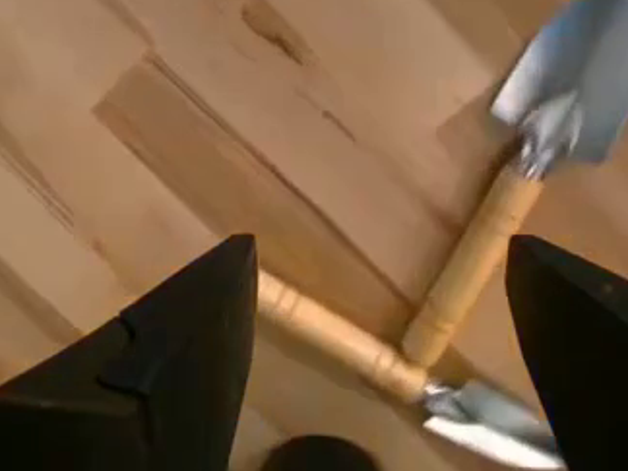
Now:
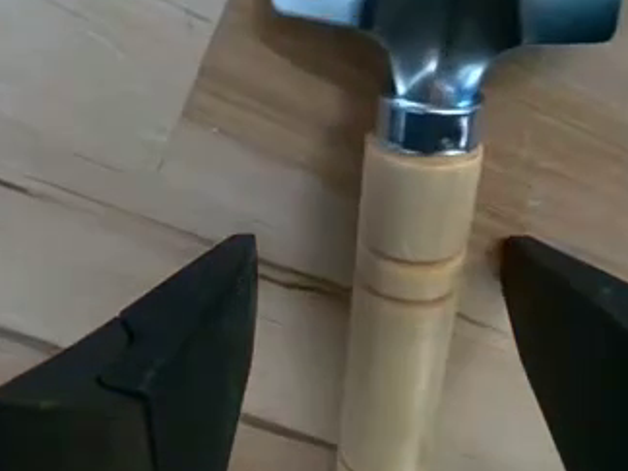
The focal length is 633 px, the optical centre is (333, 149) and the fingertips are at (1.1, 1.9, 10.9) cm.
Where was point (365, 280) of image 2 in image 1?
[477, 219]
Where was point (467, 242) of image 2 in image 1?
[518, 219]
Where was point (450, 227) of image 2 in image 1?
[523, 207]
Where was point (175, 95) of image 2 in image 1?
[434, 125]
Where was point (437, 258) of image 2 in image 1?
[516, 216]
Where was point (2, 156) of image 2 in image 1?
[355, 122]
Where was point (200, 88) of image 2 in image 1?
[444, 127]
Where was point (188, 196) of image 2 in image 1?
[419, 165]
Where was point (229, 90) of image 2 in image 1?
[455, 131]
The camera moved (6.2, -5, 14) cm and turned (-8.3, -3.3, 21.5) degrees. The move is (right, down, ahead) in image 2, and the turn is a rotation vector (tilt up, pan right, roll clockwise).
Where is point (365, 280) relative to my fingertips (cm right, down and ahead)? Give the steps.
Same point in image 1: (477, 219)
Lens distortion: small
Corrected for the turn = (477, 219) rotated by (8.3, 3.3, -21.5) degrees = (514, 64)
Disparity in y = 64 - 280 = -216 px
Pixels from centre = 64 - 149 = -85 px
Depth = (focal length × move down - pixels from centre × move ahead) / disparity = (633 × (-5) - (-85) × 14) / (-216) = (-3165 - (-1190)) / (-216) = -1975 / (-216) = 9.1 cm
Right of the camera = (x - centre x) × depth / focal length = (365 - 333) × 9.1 / 633 = 0.5 cm
Down from the camera = (y - centre y) × depth / focal length = (280 - 149) × 9.1 / 633 = 1.9 cm
From the fingertips = (right, down, depth) - fingertips = (0.5, 1.9, 9.1) - (1.1, 1.9, 10.9) = (-0.6, 0.0, -1.8) cm
If I closed now, would that point be between the fingertips? yes
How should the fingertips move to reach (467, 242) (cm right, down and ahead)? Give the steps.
Same point in image 1: (518, 219)
Lens distortion: small
Corrected for the turn = (518, 219) rotated by (8.3, 3.3, -21.5) degrees = (554, 49)
Disparity in y = 49 - 242 = -193 px
Pixels from centre = 49 - 149 = -100 px
Depth = (focal length × move down - pixels from centre × move ahead) / disparity = (633 × (-5) - (-100) × 14) / (-193) = (-3165 - (-1400)) / (-193) = -1765 / (-193) = 9.1 cm
Right of the camera = (x - centre x) × depth / focal length = (467 - 333) × 9.1 / 633 = 1.9 cm
Down from the camera = (y - centre y) × depth / focal length = (242 - 149) × 9.1 / 633 = 1.3 cm
From the fingertips = (right, down, depth) - fingertips = (1.9, 1.3, 9.1) - (1.1, 1.9, 10.9) = (0.8, -0.6, -1.8) cm
If I closed now, would that point be between the fingertips? maybe
